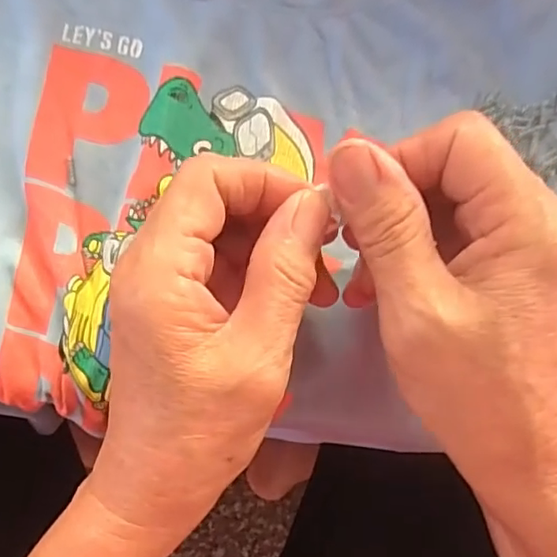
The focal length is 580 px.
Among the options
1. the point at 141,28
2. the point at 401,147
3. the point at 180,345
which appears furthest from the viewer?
the point at 141,28

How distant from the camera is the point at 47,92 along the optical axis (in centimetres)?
25.2

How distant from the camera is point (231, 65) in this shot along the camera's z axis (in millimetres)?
269

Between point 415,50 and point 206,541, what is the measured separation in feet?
2.112

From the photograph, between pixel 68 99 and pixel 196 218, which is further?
pixel 68 99

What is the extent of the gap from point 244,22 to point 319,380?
162 millimetres

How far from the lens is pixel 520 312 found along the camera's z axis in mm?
180

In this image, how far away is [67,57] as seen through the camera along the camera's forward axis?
0.847 ft

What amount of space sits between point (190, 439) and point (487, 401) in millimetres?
92

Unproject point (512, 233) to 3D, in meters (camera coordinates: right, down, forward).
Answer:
(0.068, -0.012, 0.183)

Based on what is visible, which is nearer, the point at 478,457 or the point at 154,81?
the point at 478,457

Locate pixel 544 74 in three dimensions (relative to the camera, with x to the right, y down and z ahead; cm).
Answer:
(12.0, -9.1, 29.3)

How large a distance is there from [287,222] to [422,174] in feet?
0.151

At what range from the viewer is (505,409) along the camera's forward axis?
0.181 metres

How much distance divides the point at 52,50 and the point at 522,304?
0.215m

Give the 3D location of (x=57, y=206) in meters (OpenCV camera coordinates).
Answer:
(-0.093, -0.030, 0.242)

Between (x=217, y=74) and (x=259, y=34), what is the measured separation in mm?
27

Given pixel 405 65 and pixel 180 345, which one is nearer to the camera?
pixel 180 345

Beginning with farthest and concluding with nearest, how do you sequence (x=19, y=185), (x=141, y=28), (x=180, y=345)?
(x=141, y=28)
(x=19, y=185)
(x=180, y=345)

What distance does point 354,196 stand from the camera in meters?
0.200

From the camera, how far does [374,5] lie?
291 millimetres

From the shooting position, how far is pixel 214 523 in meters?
0.732

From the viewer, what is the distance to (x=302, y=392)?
25.4 cm
